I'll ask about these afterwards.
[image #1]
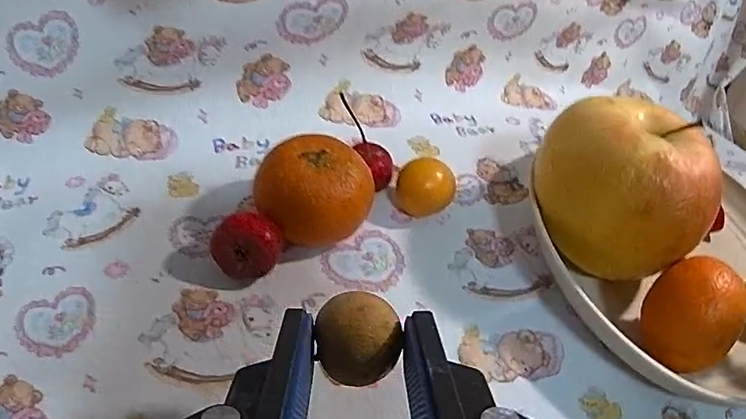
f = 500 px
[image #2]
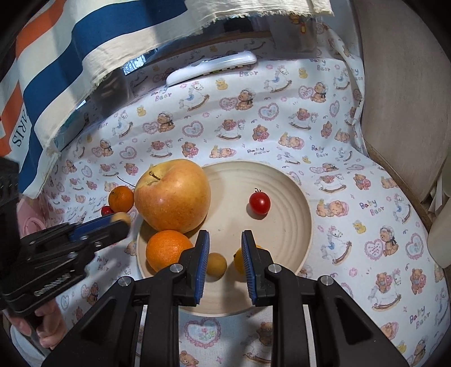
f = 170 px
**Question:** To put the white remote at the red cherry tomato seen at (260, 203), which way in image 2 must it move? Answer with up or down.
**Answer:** down

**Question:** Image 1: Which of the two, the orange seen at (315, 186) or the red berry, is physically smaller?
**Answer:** red berry

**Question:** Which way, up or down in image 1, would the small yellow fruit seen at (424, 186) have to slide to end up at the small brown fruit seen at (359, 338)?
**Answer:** down

